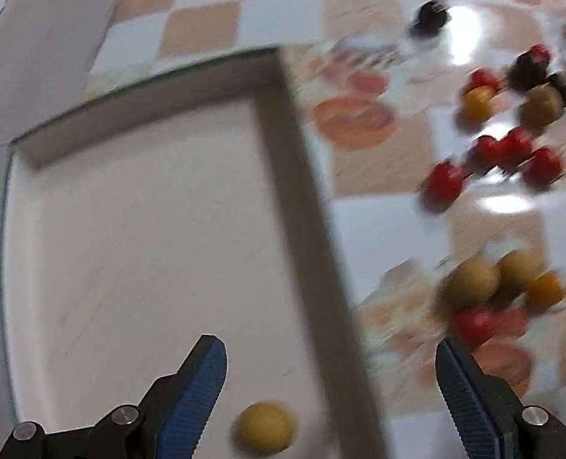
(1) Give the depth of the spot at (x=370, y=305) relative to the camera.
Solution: Approximately 191 millimetres.
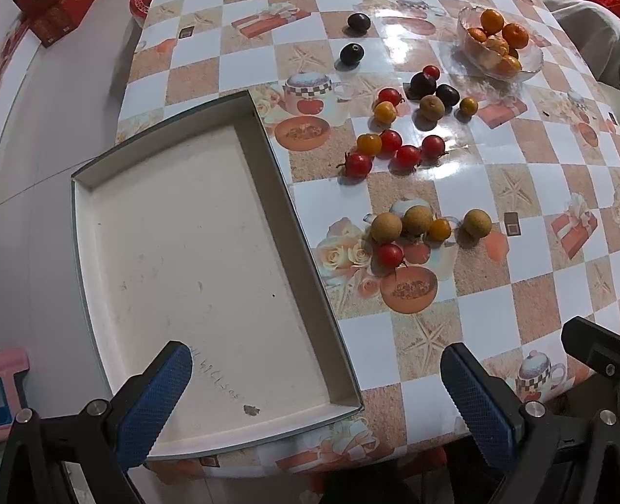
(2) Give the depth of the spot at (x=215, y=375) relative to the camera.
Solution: Approximately 231 millimetres.
